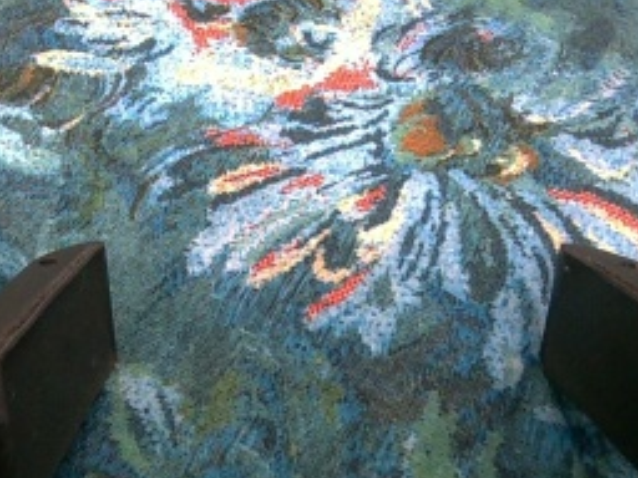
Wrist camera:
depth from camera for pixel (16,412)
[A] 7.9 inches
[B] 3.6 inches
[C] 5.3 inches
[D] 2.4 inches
[D] 2.4 inches
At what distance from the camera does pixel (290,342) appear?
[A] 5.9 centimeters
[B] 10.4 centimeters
[B] 10.4 centimeters
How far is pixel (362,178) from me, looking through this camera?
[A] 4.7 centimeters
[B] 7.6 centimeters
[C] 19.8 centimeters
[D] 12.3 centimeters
[D] 12.3 centimeters
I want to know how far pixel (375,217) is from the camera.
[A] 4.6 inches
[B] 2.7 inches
[A] 4.6 inches
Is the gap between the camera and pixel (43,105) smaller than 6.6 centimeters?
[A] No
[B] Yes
[A] No
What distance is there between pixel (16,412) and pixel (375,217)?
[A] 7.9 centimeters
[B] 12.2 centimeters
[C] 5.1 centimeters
[A] 7.9 centimeters
